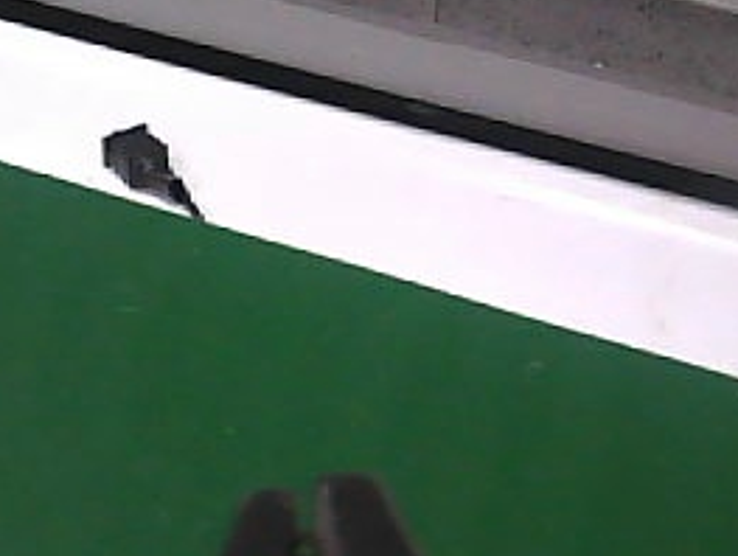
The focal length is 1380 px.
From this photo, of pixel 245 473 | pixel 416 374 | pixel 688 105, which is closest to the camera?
pixel 245 473

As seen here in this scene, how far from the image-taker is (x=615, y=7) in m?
0.53

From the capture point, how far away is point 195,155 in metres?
0.57

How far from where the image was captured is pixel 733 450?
1.266 ft

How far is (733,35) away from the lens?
522mm

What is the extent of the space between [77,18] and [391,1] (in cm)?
15.9

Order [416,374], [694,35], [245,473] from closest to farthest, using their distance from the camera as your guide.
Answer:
[245,473] < [416,374] < [694,35]

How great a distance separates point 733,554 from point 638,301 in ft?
0.60

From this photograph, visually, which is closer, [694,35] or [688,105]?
[694,35]

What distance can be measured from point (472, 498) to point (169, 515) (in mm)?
78

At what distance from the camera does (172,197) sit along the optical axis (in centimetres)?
54.2

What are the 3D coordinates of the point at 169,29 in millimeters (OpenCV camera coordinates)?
(-90, -112, 615)

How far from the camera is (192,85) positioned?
1.986 feet

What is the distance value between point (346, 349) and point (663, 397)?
9.0 cm

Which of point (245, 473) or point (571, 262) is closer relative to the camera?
point (245, 473)

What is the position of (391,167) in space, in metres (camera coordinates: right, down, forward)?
(0.009, -0.047, 0.578)

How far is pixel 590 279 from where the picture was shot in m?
0.54

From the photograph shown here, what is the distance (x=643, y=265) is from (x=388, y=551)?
18.27 inches

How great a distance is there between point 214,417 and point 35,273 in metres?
0.08

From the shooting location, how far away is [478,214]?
0.56 meters

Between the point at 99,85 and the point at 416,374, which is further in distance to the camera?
the point at 99,85

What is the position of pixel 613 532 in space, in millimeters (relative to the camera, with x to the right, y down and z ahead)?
(62, 65, 361)

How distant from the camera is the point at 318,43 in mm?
599
